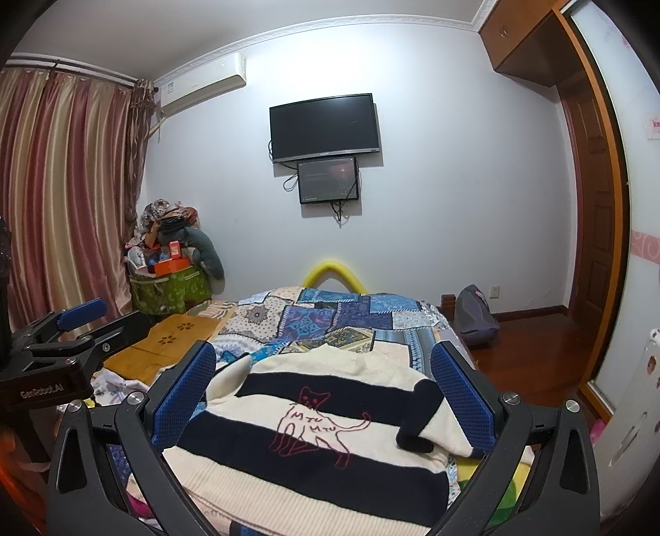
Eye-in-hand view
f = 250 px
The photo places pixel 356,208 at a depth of 1.7 m.
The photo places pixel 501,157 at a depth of 1.4 m.
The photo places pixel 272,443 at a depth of 0.3 m.
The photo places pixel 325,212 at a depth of 1.7 m.
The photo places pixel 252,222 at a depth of 1.8 m.
